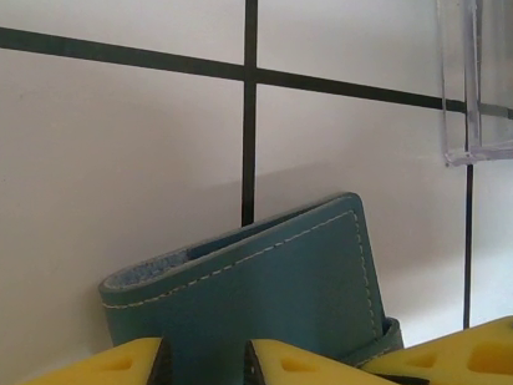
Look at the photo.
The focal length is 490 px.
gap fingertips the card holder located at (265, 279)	0.023 m
